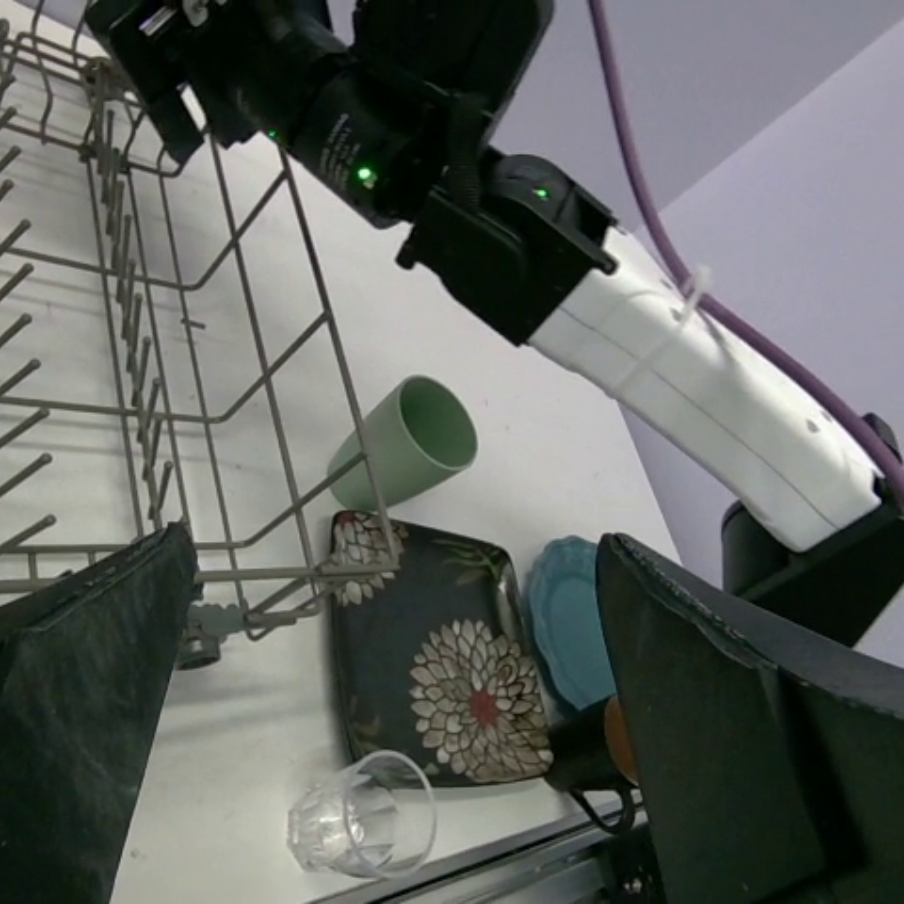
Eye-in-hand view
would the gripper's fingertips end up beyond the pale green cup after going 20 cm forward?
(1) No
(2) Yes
(1)

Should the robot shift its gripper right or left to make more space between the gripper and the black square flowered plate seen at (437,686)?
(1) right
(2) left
(2)

